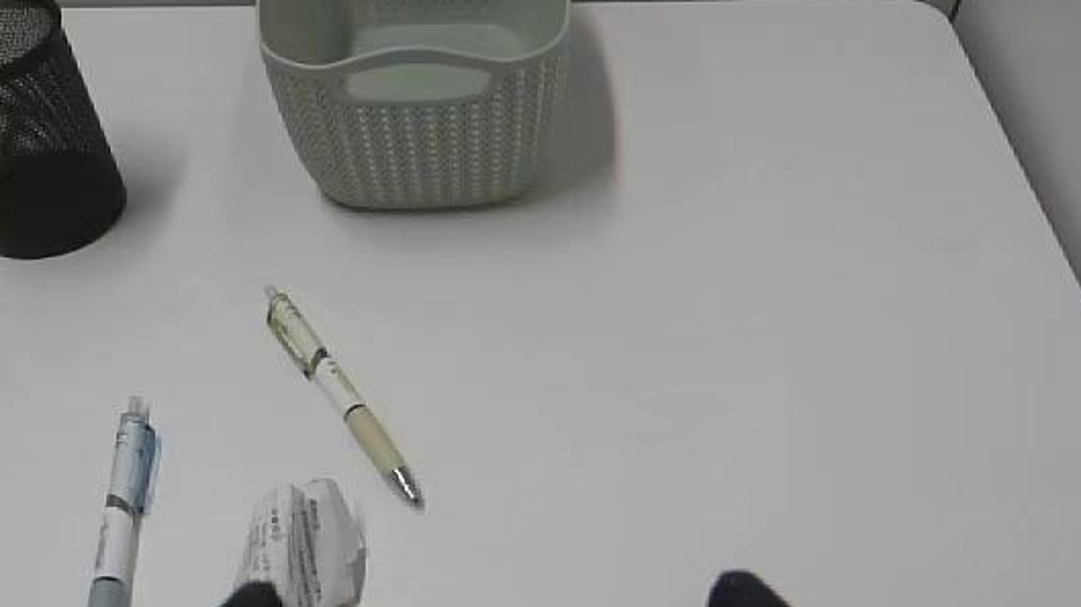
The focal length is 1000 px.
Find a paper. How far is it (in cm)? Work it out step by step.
Pixel: (303, 542)
Edges: (237, 578), (357, 527)
Span in pixels = √((357 - 237)² + (578 - 527)²) = 130 px
Physical span ≈ 4.9 cm
Distance from the camera = focal length · physical span / span in pixels = 1000 · 4.9 / 130 = 37.7 cm
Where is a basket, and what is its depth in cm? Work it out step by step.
Pixel: (419, 99)
Edges: (276, 100), (560, 100)
Span in pixels = 560 - 276 = 284 px
Physical span ≈ 13.2 cm
Distance from the camera = focal length · physical span / span in pixels = 1000 · 13.2 / 284 = 46.5 cm
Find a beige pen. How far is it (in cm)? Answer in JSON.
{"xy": [303, 344], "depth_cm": 45.3}
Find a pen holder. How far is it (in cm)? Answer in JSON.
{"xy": [11, 174], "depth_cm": 46.2}
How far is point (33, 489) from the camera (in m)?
0.42
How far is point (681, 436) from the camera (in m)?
0.42
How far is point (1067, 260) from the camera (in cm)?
50.0
